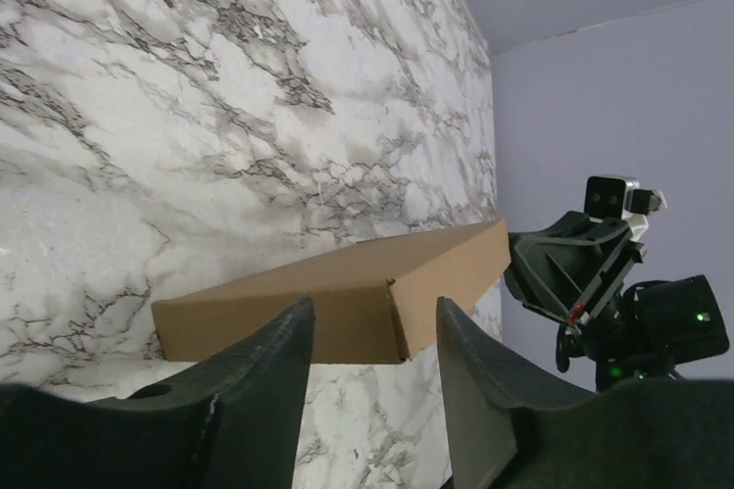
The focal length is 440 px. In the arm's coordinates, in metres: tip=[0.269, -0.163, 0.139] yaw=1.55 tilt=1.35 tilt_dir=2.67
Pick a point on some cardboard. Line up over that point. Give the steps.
Cardboard: at (374, 283)
Where the gripper would land: (135, 315)
Offset right in the image ≈ 0.009 m
Offset up in the image ≈ 0.009 m
Image right, in the arm's axes = (cos(yaw), sin(yaw)) = (cos(1.55), sin(1.55)) = (0.021, 1.000)
Image up, in the arm's axes = (-sin(yaw), cos(yaw)) = (-1.000, 0.021)
Move = offset right × image right + offset up × image up = 0.009 × (0.021, 1.000) + 0.009 × (-1.000, 0.021) = (-0.009, 0.009) m
New position = tip + move = (0.269, -0.163) + (-0.009, 0.009) = (0.260, -0.154) m
Length of the move = √((-0.009)² + 0.009²) = 0.013 m
Lined up before moving (within 0.02 m)? 0.013 < 0.02, so yes
